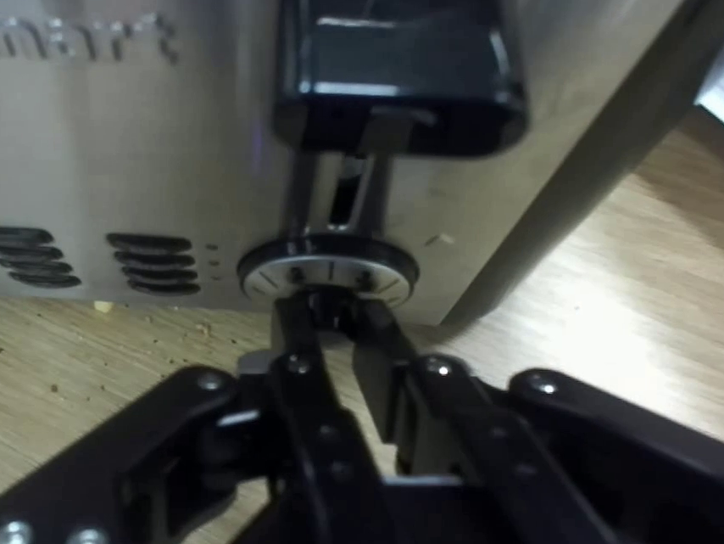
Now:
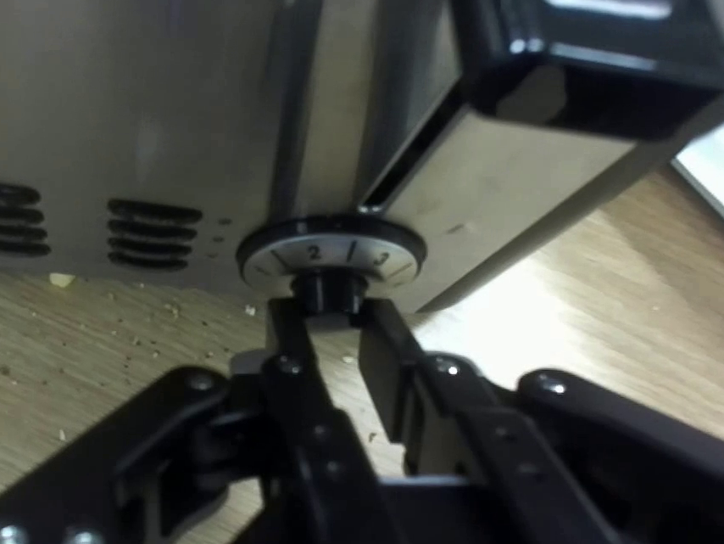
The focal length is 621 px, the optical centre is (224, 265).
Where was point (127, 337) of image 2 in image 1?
[162, 356]
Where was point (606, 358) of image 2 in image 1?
[679, 368]
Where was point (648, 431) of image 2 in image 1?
on the gripper
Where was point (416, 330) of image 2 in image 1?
[450, 342]
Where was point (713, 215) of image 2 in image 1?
out of view
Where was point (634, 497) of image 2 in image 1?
on the gripper
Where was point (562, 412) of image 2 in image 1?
on the gripper
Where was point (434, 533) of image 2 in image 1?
on the gripper
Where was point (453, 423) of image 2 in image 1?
on the gripper
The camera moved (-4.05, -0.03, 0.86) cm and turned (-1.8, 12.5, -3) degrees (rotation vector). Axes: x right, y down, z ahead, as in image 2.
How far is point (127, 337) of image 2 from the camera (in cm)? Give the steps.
Same point in image 1: (162, 356)
Lens distortion: small
Without the rotation = (162, 356) rotated by (1.8, -12.5, 3) degrees = (16, 333)
Parallax in x = 16 - 127 = -111 px
Pixels from centre = 16 - 224 = -208 px
Depth = (focal length · move right - pixels from centre · move ahead) / parallax = (621 · (-4.05) - (-208) · 0.86) / (-111) = (-2515.05 - (-178.88)) / (-111) = -2336.17 / (-111) = 21.0 cm
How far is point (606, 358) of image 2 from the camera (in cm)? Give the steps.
Same point in image 1: (679, 368)
Lens distortion: small
Without the rotation = (679, 368) rotated by (1.8, -12.5, 3) degrees = (491, 355)
Parallax in x = 491 - 606 = -115 px
Pixels from centre = 491 - 224 = 267 px
Depth = (focal length · move right - pixels from centre · move ahead) / parallax = (621 · (-4.05) - 267 · 0.86) / (-115) = (-2515.05 - 229.62) / (-115) = -2744.67 / (-115) = 23.9 cm
